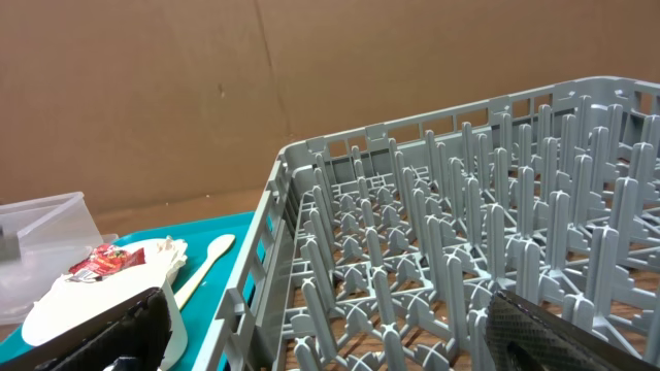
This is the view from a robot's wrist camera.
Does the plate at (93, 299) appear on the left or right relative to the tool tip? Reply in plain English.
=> The plate at (93, 299) lies to the gripper's left.
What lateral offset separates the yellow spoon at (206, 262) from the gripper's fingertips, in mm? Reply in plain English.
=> Taken left-right from the claw, the yellow spoon at (206, 262) is located 164mm to the left.
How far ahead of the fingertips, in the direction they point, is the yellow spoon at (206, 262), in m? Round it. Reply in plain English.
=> The remaining forward travel before the fingers are even with the yellow spoon at (206, 262) is 0.29m.
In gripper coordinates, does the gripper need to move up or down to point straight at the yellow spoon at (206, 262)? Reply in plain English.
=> In the end effector's frame, pointing straight at the yellow spoon at (206, 262) requires the gripper to move down.
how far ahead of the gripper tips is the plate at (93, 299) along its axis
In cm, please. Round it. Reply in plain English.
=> Looking down the gripper's axis, the fingertips are behind the plate at (93, 299) by 23cm.
